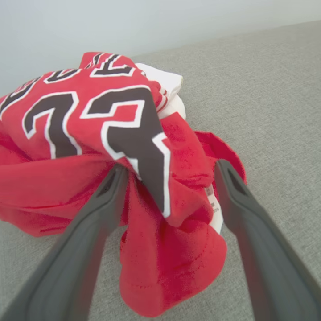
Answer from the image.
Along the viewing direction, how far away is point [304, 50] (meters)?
0.344
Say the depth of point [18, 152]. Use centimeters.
13.4
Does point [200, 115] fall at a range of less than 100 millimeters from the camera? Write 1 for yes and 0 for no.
0
